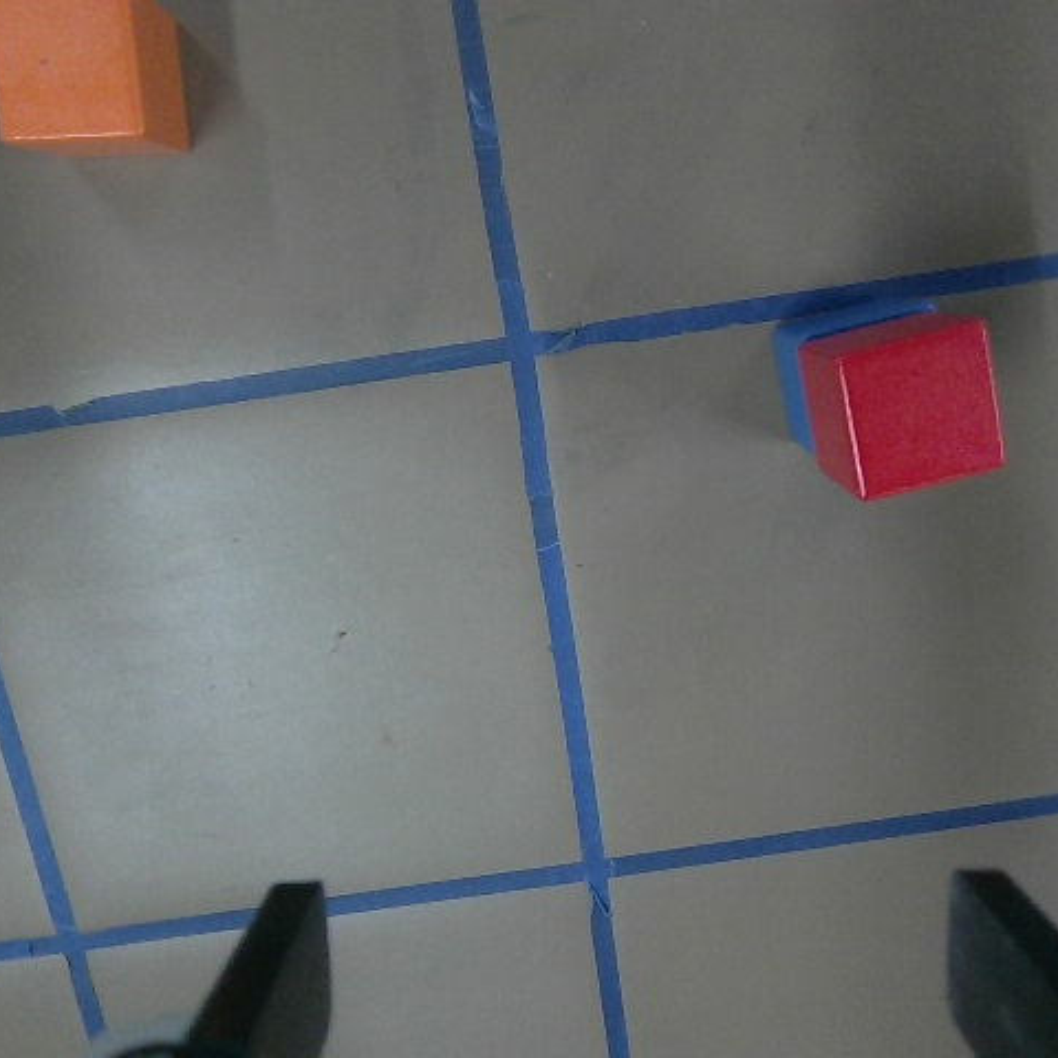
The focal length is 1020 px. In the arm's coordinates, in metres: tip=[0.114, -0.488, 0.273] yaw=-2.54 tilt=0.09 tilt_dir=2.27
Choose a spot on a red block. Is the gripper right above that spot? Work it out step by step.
Red block: at (900, 391)
Spot straight below the gripper: (580, 550)
Gap right in the image: about 0.101 m
Gap up in the image: about 0.069 m
Image right, in the arm's axes = (cos(yaw), sin(yaw)) = (cos(-2.54), sin(-2.54)) = (-0.824, -0.566)
Image up, in the arm's axes = (-sin(yaw), cos(yaw)) = (0.566, -0.824)
Move = gap right * image right + gap up * image up = 0.101 * (-0.824, -0.566) + 0.069 * (0.566, -0.824) = (-0.044, -0.114) m
Target = tip + move = (0.114, -0.488) + (-0.044, -0.114) = (0.070, -0.602) m
Distance to move = sqrt((-0.044)^2 + (-0.114)^2) = 0.122 m
Lined up (within 0.02 m)? 0.122 >= 0.02, so no
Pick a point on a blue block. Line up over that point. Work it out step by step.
Blue block: at (794, 331)
Spot straight below the gripper: (580, 550)
Gap right in the image: about 0.081 m
Gap up in the image: about 0.089 m
Image right, in the arm's axes = (cos(yaw), sin(yaw)) = (cos(-2.54), sin(-2.54)) = (-0.824, -0.566)
Image up, in the arm's axes = (-sin(yaw), cos(yaw)) = (0.566, -0.824)
Move = gap right * image right + gap up * image up = 0.081 * (-0.824, -0.566) + 0.089 * (0.566, -0.824) = (-0.016, -0.119) m
Target = tip + move = (0.114, -0.488) + (-0.016, -0.119) = (0.098, -0.607) m
Distance to move = sqrt((-0.016)^2 + (-0.119)^2) = 0.120 m
Lined up before the move (within 0.02 m)? 0.120 >= 0.02, so no
